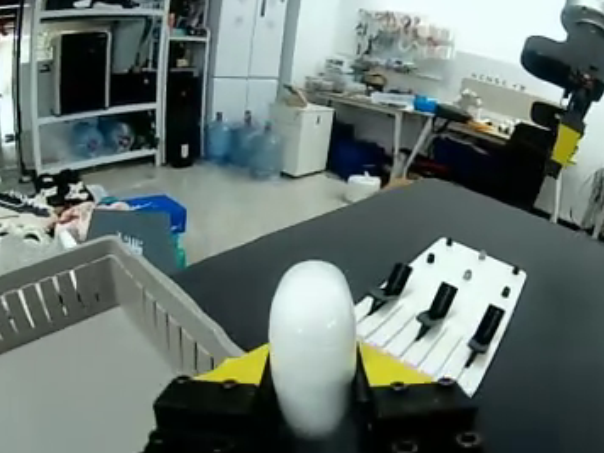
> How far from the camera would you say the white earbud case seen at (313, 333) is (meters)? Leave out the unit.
0.08
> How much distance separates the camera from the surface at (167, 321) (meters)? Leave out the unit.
0.28
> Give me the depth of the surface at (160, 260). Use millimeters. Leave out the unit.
666
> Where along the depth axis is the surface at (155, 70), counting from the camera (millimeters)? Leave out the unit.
2769
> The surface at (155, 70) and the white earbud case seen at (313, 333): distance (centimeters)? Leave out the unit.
330
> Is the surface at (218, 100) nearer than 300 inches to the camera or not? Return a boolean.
True
